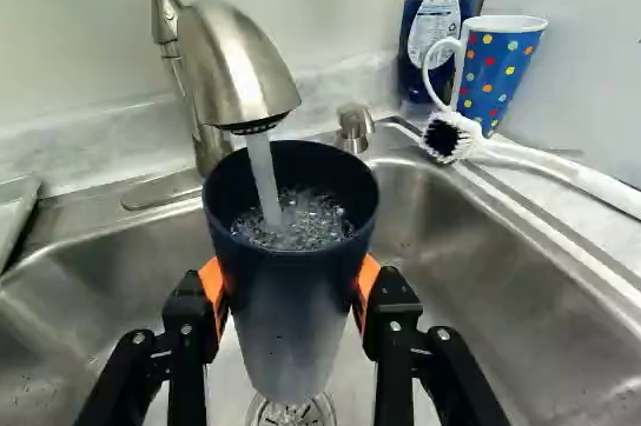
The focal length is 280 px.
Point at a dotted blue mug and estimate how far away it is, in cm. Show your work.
Location: (495, 47)
Edge pixels: (440, 41), (518, 79)
Size in the image = sqrt((518 - 440)**2 + (79 - 41)**2) = 87 px
Real size ~ 10.5 cm
Depth = focal length * real size / size in the image = 280 * 10.5 / 87 = 33.8 cm
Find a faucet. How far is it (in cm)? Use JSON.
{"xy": [233, 82], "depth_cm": 12.7}
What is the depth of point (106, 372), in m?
0.105
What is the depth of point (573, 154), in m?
0.334
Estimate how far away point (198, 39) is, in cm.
14.0
